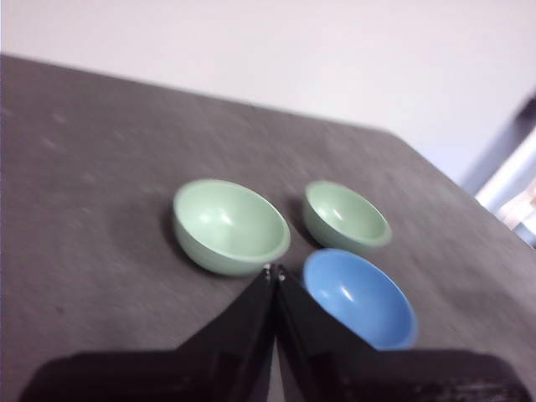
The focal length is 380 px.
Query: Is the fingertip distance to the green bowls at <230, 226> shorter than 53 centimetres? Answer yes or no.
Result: yes
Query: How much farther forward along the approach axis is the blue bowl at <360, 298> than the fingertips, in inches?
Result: About 11.5 inches.
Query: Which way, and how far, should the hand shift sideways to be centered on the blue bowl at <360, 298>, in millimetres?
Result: Close to 109 millimetres to the right.
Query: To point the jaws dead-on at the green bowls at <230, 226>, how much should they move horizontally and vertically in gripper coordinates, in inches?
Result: The gripper should go 2.2 inches to the left and 5.2 inches down.
